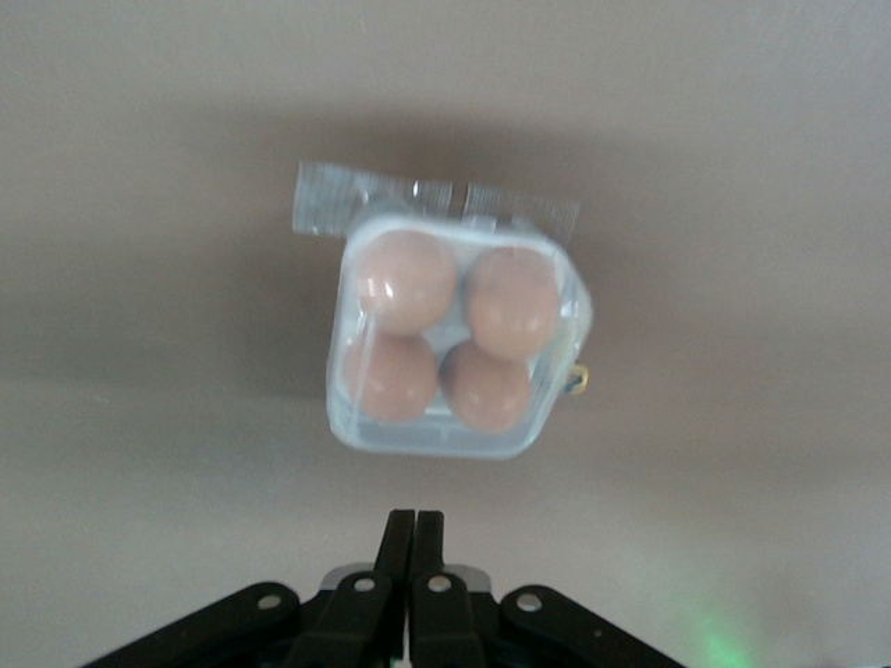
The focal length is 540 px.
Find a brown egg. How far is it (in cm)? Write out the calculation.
Position in the image: (487, 390)
Opposite edges: (440, 371), (526, 407)
Span in the image = √((526 - 440)² + (407 - 371)²) = 93 px
Actual span ≈ 4.4 cm
Depth = focal length × actual span / span in the image = 540 × 4.4 / 93 = 25.5 cm
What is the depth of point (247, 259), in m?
0.249
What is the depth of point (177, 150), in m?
0.219
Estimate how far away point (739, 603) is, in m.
0.498
